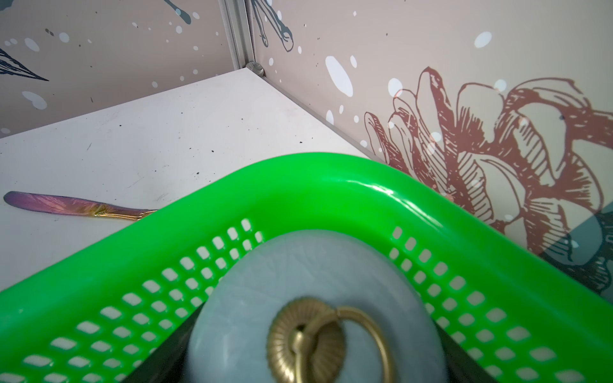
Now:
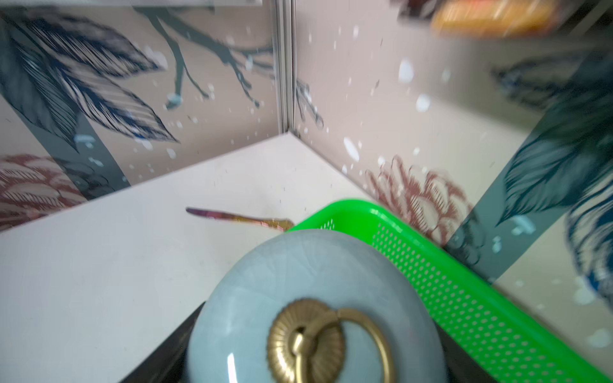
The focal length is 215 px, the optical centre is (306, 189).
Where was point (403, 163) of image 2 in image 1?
[443, 84]
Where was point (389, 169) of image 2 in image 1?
[411, 101]
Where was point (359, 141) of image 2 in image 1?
[353, 56]
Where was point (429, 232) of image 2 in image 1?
[498, 226]
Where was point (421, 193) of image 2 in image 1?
[486, 145]
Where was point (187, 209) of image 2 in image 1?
[7, 196]
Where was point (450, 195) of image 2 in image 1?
[573, 142]
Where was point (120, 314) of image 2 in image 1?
out of view
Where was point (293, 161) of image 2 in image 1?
[241, 107]
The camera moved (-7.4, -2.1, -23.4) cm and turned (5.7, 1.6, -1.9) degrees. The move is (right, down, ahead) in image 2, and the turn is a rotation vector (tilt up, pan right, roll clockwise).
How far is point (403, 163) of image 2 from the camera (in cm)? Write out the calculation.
Match in image 1: (443, 84)
Lens distortion: small, but non-square pixels can throw off triangulation
Depth by eye ~ 45.1 cm
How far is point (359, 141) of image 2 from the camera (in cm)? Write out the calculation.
Match in image 1: (353, 56)
Lens distortion: small, but non-square pixels can throw off triangulation
Depth by eye ~ 52.4 cm
